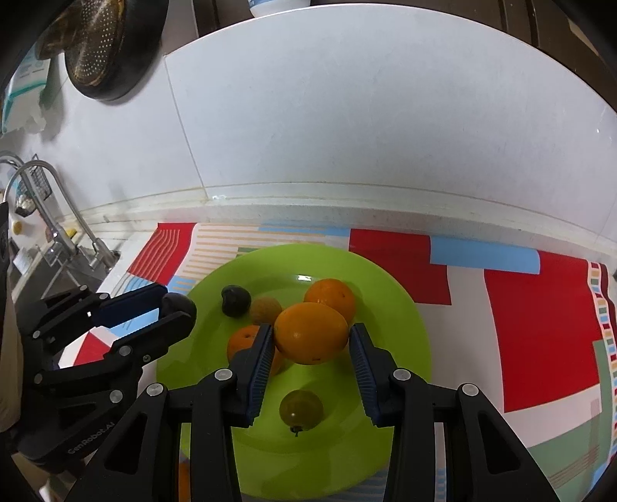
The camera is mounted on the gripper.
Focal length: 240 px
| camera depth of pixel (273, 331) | 11.4 centimeters |
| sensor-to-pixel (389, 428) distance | 11.9 centimeters |
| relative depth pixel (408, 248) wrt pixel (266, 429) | 9.3 centimeters |
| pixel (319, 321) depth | 10.8 centimeters |
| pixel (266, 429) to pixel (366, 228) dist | 21.1 centimeters |
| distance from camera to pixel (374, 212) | 23.3 centimeters |
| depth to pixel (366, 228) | 24.7 centimeters |
